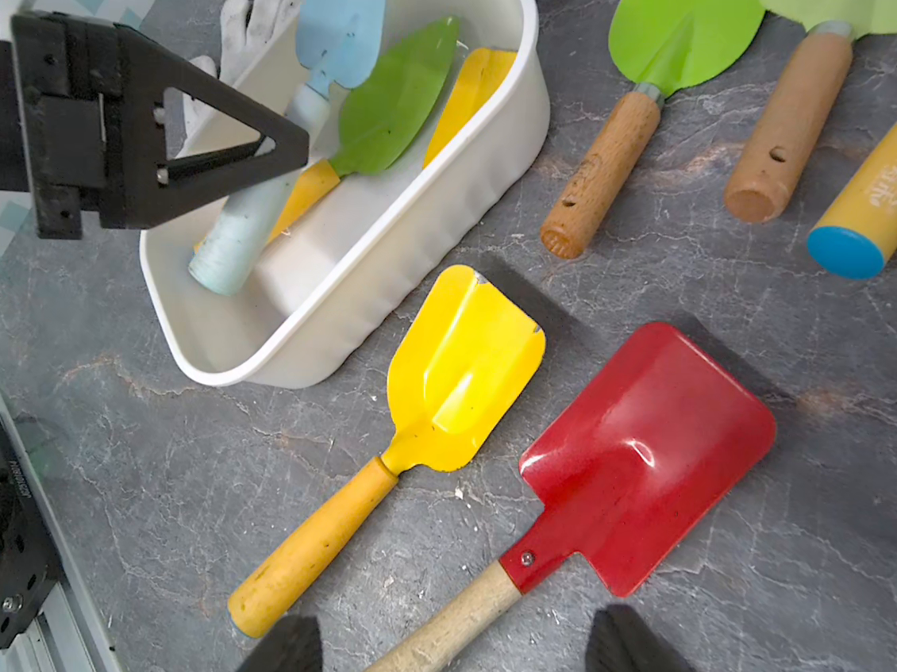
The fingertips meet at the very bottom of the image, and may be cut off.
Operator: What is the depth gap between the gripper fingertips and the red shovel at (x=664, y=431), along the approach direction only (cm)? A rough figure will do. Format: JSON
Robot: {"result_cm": 12}
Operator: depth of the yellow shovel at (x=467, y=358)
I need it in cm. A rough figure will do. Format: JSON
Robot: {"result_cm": 27}
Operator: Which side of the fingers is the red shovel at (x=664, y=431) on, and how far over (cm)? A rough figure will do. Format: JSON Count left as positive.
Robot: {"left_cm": -8}
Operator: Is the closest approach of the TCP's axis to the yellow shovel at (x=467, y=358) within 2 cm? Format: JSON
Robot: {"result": false}
